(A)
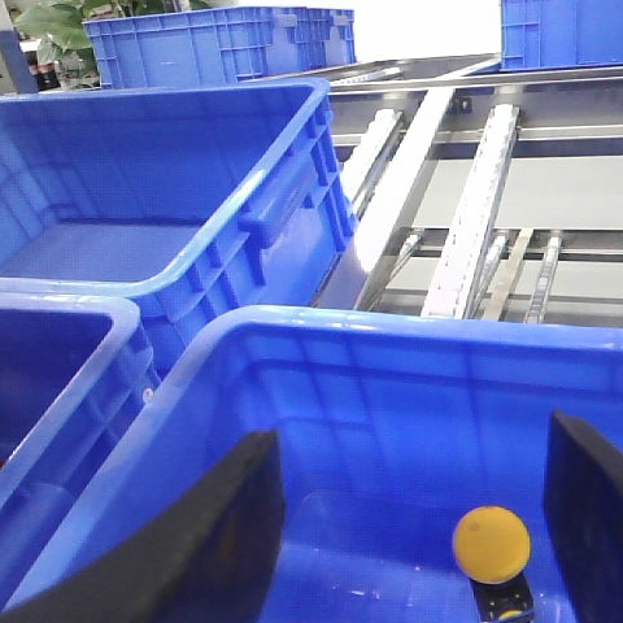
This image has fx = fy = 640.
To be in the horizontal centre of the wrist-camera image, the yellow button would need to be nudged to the left.
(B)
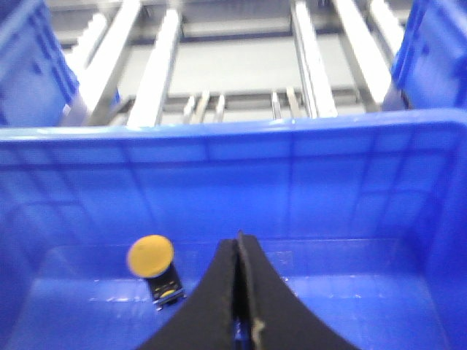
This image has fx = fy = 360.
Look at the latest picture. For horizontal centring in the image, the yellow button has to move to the right.
